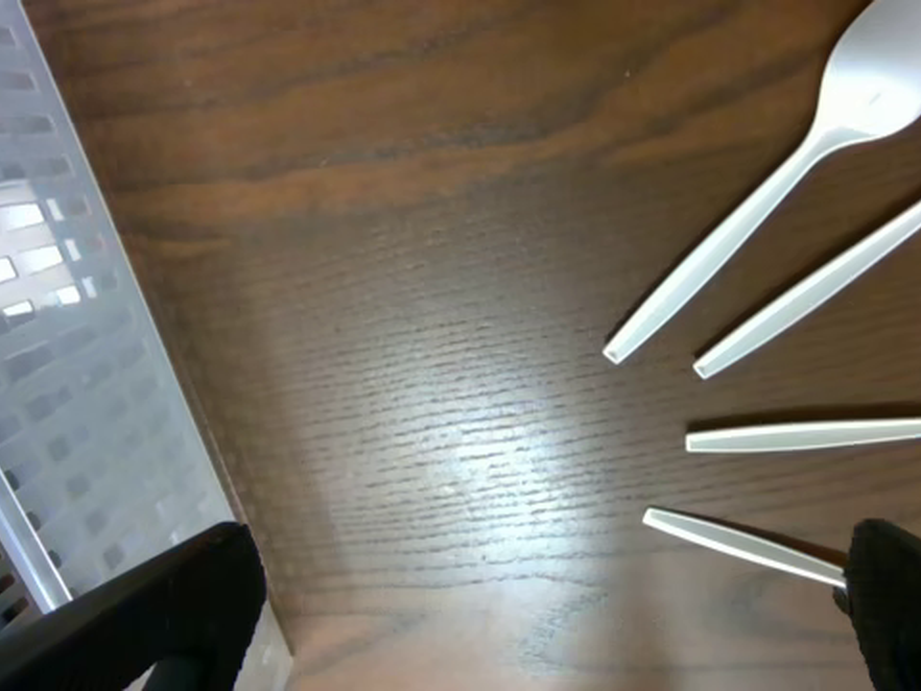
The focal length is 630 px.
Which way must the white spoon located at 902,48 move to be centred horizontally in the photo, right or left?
left
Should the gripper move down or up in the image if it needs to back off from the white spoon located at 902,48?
down
